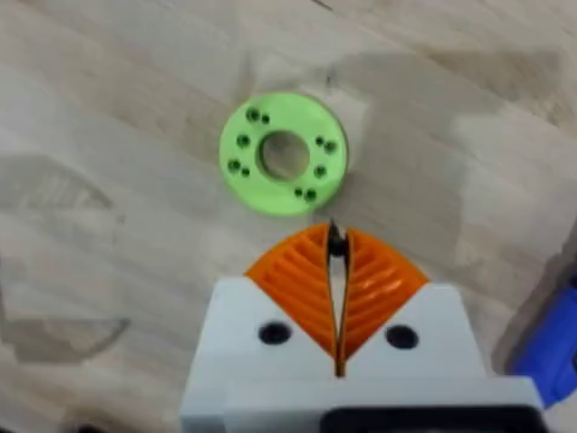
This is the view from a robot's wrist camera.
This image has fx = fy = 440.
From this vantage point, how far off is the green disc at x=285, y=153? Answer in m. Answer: The green disc at x=285, y=153 sits about 0.322 metres away.
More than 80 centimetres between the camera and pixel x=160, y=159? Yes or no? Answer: No
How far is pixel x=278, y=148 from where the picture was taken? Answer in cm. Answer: Somewhere near 32.2 centimetres.
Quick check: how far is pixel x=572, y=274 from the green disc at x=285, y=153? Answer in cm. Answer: 23.4 centimetres or so.
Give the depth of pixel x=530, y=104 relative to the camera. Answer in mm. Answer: Roughly 298 millimetres from the viewpoint.
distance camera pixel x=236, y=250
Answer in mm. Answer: About 352 millimetres.
